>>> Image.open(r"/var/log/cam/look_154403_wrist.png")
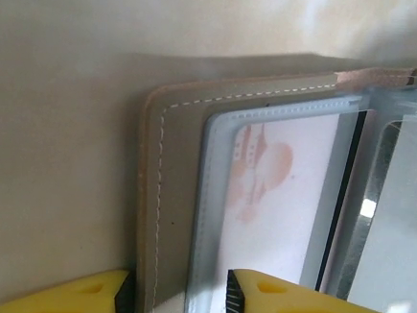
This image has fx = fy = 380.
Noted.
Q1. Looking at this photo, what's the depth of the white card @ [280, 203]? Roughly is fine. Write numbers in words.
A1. four inches

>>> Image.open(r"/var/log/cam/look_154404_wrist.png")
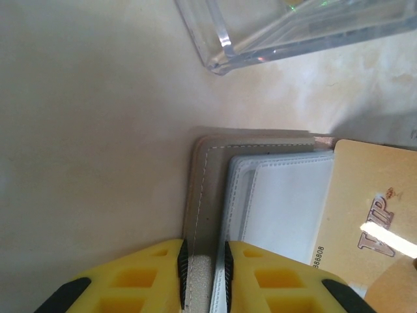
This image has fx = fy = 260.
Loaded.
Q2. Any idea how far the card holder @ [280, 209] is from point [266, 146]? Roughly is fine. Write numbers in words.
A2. one inch

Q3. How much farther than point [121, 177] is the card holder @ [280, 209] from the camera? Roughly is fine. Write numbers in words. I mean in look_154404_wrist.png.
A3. one inch

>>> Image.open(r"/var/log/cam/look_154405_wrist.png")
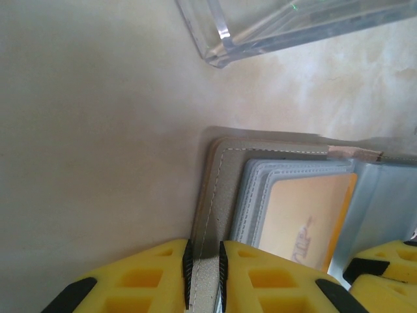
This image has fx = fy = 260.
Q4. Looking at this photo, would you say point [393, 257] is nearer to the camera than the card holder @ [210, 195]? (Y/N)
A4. N

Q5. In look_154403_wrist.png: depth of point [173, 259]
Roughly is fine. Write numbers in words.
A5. three inches

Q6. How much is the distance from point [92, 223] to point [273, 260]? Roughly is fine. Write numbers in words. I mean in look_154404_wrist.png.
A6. two inches

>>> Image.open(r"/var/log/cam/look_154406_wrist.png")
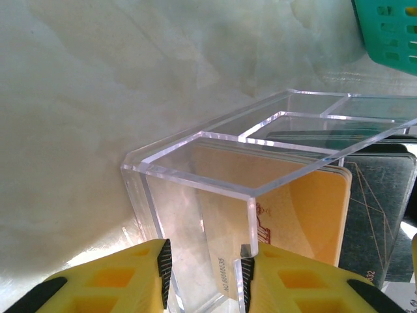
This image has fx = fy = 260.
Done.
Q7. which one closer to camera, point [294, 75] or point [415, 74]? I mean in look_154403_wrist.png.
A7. point [294, 75]

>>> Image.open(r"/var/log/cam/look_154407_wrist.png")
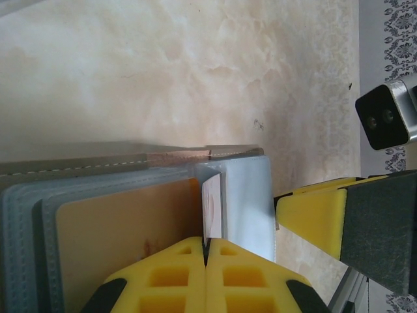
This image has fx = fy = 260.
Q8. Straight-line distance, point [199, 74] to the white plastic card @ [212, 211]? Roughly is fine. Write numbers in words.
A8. three inches

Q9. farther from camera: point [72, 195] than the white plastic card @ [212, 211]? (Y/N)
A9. N

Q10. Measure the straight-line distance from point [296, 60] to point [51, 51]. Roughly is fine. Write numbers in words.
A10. eight inches

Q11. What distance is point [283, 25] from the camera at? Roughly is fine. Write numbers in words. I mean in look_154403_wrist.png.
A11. four inches

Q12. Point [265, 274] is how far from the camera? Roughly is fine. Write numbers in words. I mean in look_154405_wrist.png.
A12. three inches

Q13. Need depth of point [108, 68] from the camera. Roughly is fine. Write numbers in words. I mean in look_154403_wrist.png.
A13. three inches

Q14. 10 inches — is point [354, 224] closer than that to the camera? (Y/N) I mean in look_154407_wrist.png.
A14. Y

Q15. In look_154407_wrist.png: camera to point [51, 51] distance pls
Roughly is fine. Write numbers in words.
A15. three inches

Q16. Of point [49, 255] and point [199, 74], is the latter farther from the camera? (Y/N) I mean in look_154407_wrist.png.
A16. Y

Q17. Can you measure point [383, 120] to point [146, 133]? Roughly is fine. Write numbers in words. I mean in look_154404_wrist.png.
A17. five inches

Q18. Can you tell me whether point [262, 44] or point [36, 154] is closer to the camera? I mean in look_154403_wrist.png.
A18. point [36, 154]

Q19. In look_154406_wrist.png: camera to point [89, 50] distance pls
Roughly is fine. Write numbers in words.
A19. three inches

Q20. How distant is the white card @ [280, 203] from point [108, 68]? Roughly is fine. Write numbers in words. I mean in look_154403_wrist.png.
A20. two inches

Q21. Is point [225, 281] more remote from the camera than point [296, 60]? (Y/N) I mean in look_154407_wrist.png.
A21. N

